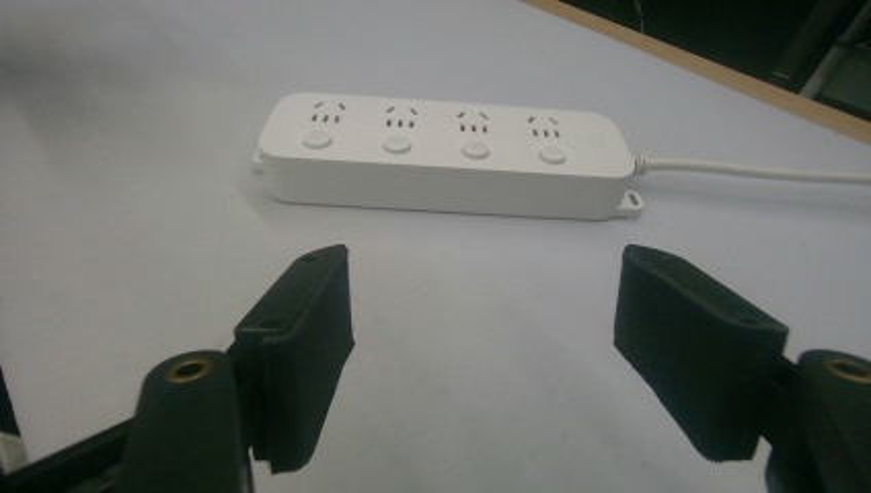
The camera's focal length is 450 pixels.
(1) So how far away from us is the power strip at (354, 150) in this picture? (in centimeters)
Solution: 23.1cm.
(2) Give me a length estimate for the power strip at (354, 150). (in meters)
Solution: 0.196m.
